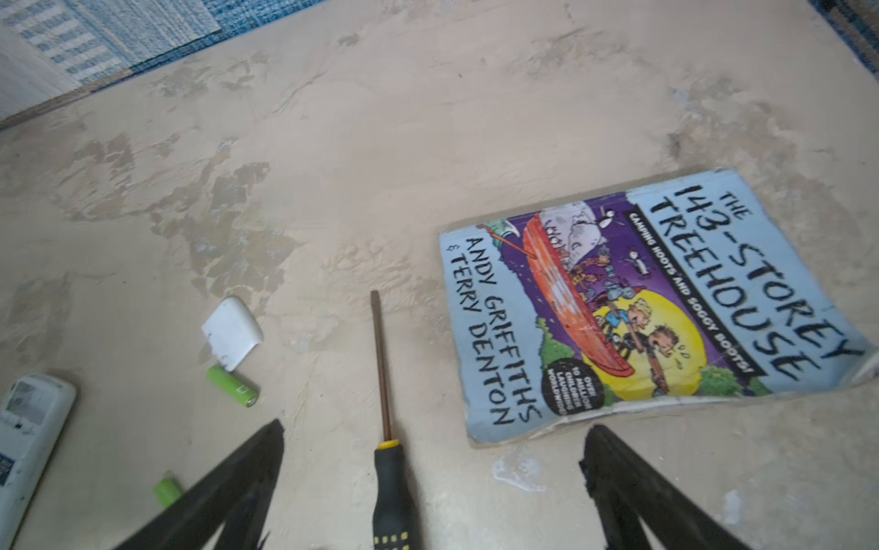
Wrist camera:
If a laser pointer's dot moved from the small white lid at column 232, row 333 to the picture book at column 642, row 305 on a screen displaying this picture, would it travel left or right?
right
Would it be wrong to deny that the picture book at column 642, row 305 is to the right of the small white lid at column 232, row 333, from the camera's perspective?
yes
